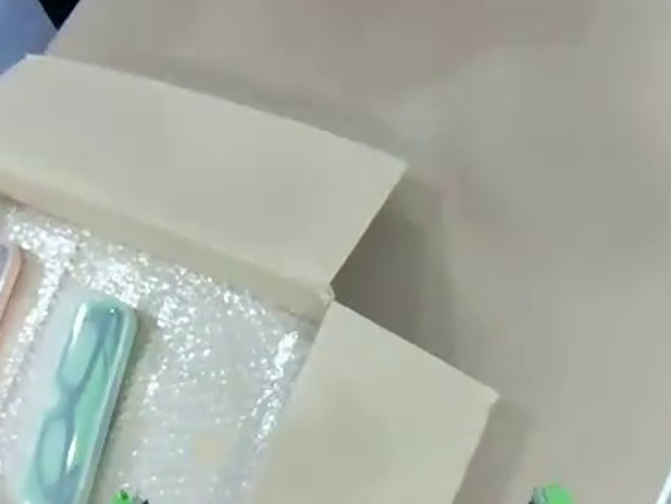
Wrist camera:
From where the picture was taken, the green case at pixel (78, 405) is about 0.44m away.
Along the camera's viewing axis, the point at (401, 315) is 0.44m out.
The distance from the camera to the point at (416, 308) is 0.44m.
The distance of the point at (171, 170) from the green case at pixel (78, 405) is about 0.18m.
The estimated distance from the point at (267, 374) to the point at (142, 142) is 0.18m.
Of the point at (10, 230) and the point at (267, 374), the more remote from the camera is the point at (10, 230).
